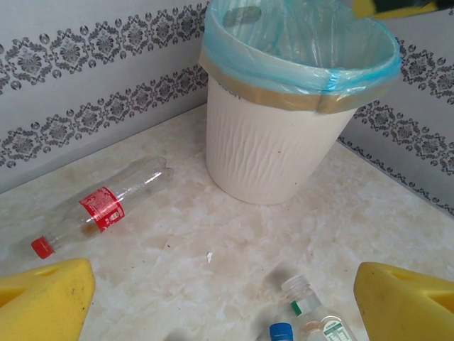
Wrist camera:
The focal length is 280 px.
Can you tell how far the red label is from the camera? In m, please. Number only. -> 0.431
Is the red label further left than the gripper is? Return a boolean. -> true
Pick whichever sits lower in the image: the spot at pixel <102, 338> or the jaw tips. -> the spot at pixel <102, 338>
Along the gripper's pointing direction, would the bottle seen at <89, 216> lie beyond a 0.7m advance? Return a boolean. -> false
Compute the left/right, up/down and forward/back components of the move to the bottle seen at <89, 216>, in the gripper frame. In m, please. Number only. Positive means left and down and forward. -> (0.204, 0.171, 0.277)
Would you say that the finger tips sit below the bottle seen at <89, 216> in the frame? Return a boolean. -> true
